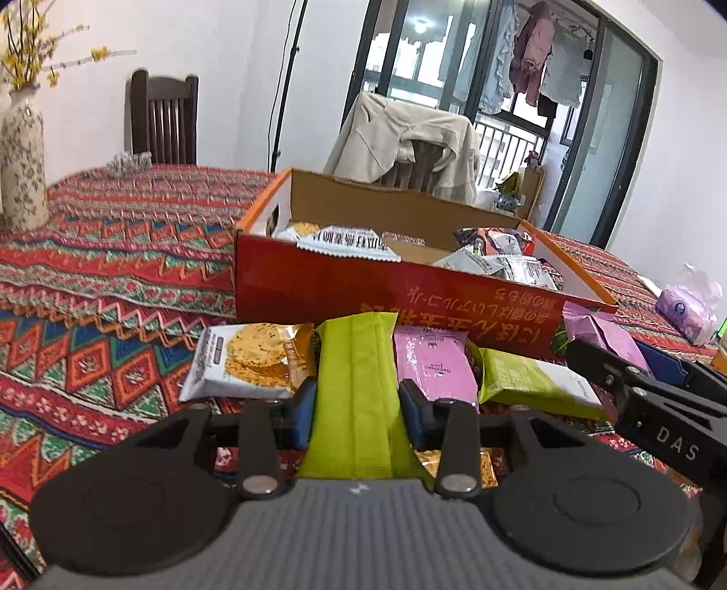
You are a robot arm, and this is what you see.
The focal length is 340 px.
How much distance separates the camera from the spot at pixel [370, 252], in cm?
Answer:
21.1 cm.
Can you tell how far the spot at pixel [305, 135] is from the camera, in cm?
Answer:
166.6 cm.
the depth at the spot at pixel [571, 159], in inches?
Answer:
78.5 in.
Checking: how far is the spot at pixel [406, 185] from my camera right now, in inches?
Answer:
47.5 in.
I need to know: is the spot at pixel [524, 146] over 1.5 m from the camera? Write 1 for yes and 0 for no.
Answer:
1
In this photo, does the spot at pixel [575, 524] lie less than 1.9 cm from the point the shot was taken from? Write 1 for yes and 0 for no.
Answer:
0
